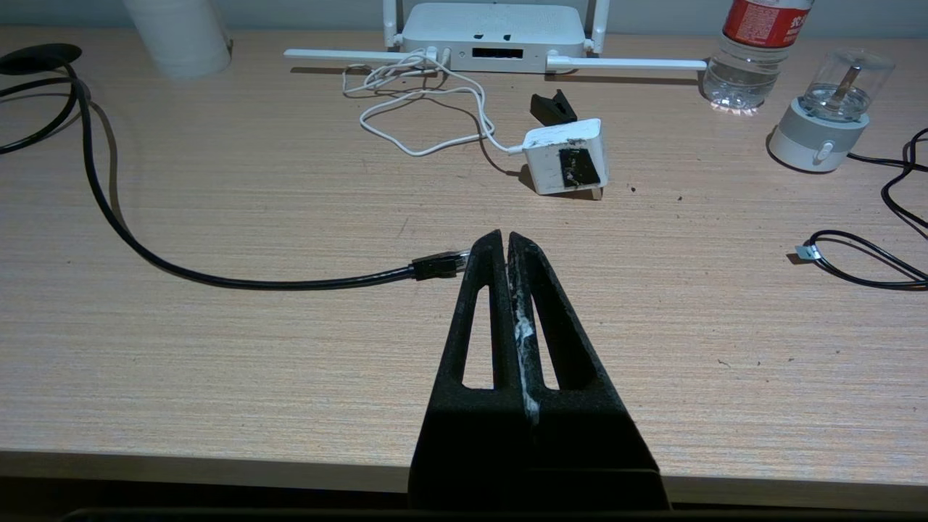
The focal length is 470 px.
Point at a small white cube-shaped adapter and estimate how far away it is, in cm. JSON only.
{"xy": [562, 147], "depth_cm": 36.4}
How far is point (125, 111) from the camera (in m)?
0.490
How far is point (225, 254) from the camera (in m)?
0.337
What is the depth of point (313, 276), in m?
0.324
